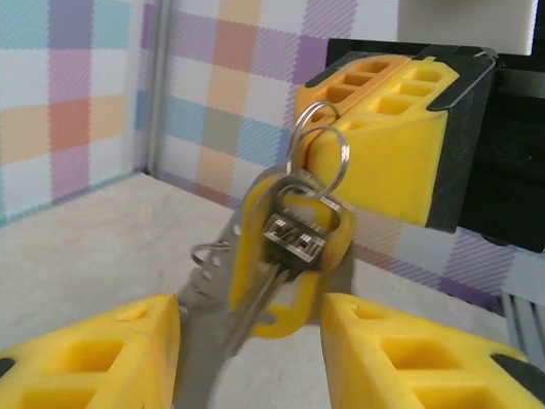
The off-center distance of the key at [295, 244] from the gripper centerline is 0.012 meters to the right.
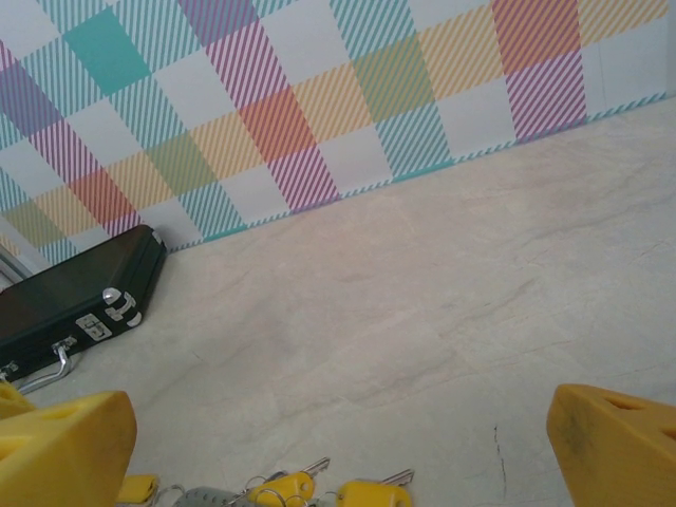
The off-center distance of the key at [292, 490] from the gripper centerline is 0.031 meters to the left.
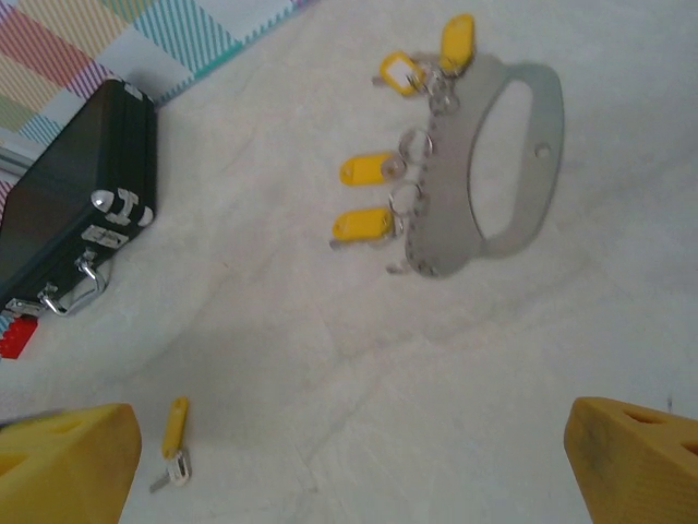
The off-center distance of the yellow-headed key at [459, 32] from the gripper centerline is 0.076 meters to the right.
